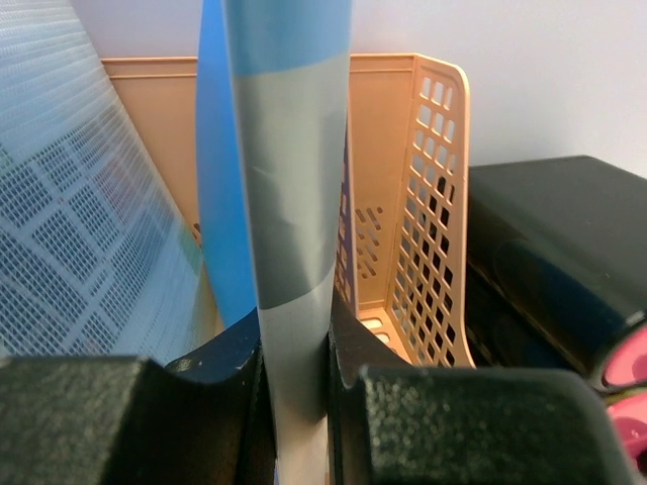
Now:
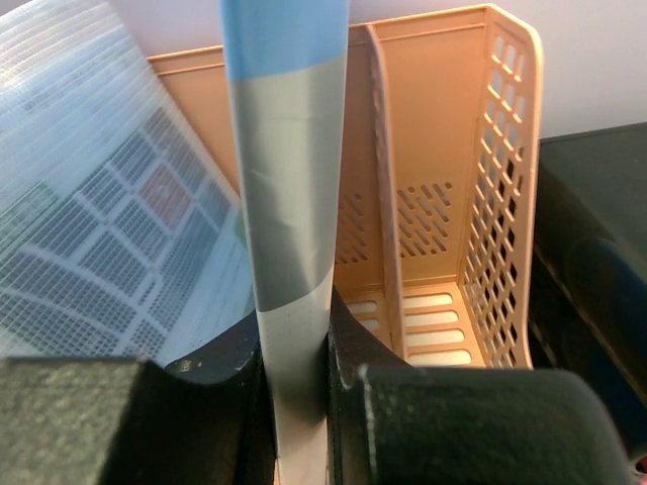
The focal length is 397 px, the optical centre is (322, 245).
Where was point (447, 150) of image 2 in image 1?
[380, 176]
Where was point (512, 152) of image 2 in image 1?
[442, 169]
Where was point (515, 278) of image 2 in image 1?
[450, 281]
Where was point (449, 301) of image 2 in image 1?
[379, 325]
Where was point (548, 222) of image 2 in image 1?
[473, 230]
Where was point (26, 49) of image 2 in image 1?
out of view
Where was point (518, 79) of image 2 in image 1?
[446, 108]
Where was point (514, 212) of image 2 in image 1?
[447, 221]
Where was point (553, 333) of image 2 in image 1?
[486, 327]
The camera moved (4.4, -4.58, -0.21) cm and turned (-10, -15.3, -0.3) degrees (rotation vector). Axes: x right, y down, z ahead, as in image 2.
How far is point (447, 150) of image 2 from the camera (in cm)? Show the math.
In image 1: (380, 176)
Lens distortion: small
Corrected for the turn = (380, 176) rotated by (10, 15.3, 0.3) degrees = (503, 93)
Parallax in y = 93 - 150 = -57 px
Pixels from centre = 93 - 245 = -152 px
Depth = (focal length · move down - pixels from centre · move ahead) / parallax = (397 · (-4.58) - (-152) · (-0.21)) / (-57) = (-1818.26 - 31.92) / (-57) = -1850.18 / (-57) = 32.5 cm
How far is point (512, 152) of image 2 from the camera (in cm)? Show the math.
In image 1: (442, 169)
Lens distortion: small
Corrected for the turn = (442, 169) rotated by (10, 15.3, 0.3) degrees = (583, 79)
Parallax in y = 79 - 152 = -73 px
Pixels from centre = 79 - 245 = -166 px
Depth = (focal length · move down - pixels from centre · move ahead) / parallax = (397 · (-4.58) - (-166) · (-0.21)) / (-73) = (-1818.26 - 34.86) / (-73) = -1853.12 / (-73) = 25.4 cm
